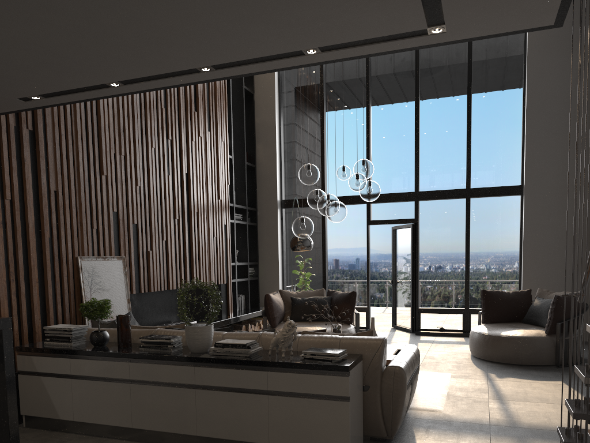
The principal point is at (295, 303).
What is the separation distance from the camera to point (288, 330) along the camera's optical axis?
354 centimetres

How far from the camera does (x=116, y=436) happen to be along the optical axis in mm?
3984

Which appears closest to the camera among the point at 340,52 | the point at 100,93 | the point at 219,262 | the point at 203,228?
the point at 340,52

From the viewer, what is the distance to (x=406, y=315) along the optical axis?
9442mm

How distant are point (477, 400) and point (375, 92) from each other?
6.30m

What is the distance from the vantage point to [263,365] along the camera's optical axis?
345cm

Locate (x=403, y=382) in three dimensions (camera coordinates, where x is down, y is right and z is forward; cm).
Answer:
(56, 77, 358)

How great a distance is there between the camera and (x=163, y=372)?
3752mm

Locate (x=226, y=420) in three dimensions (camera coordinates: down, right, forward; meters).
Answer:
(0.84, -0.49, 3.60)

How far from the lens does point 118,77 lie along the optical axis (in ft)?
11.3

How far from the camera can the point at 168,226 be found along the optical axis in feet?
21.9

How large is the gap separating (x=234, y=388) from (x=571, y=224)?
6.72 m

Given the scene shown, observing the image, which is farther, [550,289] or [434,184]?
[434,184]

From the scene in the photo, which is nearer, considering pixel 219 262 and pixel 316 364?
pixel 316 364

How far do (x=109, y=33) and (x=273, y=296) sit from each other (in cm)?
501

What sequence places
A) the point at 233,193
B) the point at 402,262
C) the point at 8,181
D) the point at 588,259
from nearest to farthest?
1. the point at 588,259
2. the point at 8,181
3. the point at 233,193
4. the point at 402,262

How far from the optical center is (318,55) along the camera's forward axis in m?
3.14

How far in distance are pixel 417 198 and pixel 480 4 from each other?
6.43 metres

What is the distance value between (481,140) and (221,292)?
5.05 meters

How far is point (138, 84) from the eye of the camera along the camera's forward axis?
3.59 metres

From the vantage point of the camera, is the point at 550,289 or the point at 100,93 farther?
the point at 550,289

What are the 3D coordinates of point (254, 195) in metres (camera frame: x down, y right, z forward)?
(-2.07, -0.77, 9.69)

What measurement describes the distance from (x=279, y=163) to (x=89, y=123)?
4783 millimetres
